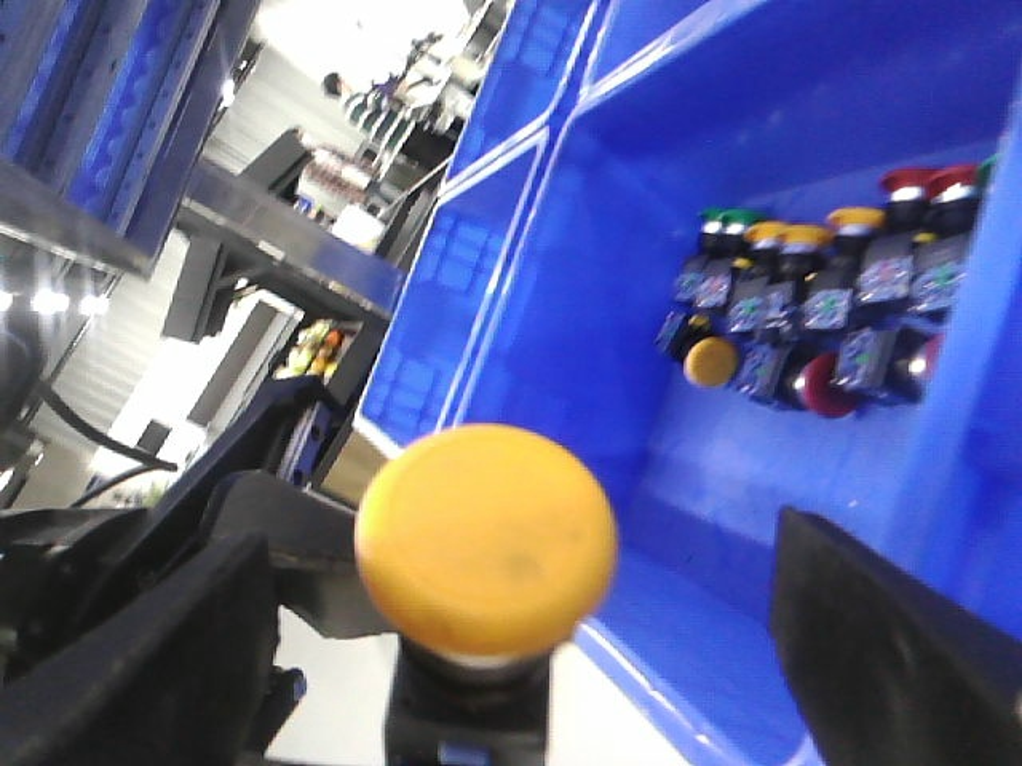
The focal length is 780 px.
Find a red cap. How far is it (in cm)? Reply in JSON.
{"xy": [824, 399], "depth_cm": 43.9}
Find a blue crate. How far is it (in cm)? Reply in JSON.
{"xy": [775, 107], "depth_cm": 47.1}
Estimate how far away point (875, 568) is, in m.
0.095
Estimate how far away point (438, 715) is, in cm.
13.8
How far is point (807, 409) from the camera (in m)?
0.468
